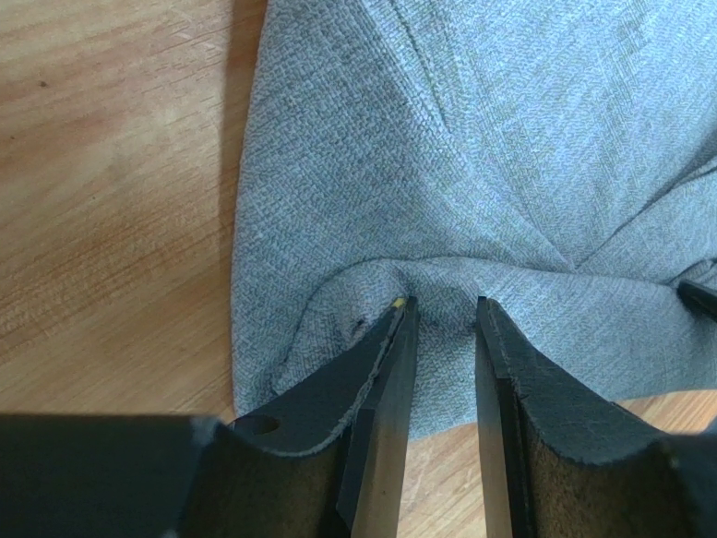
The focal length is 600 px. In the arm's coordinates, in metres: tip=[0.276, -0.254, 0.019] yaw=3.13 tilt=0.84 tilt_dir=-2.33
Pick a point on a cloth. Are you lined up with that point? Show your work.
Cloth: at (549, 69)
Spot straight below the gripper: (423, 303)
Error right in the picture ~ 0.048 m
Error up in the picture ~ 0.058 m
Picture right, in the arm's axes = (cos(yaw), sin(yaw)) = (cos(3.13), sin(3.13)) = (-1.000, 0.012)
Picture up, in the arm's axes = (-sin(yaw), cos(yaw)) = (-0.012, -1.000)
Move = error right * picture right + error up * picture up = 0.048 * (-1.000, 0.012) + 0.058 * (-0.012, -1.000) = (-0.049, -0.057) m
Goal = tip + move = (0.276, -0.254) + (-0.049, -0.057) = (0.227, -0.311) m
Distance to move = sqrt((-0.049)**2 + (-0.057)**2) = 0.075 m
Lined up (within 0.02 m)? 0.075 >= 0.02, so no
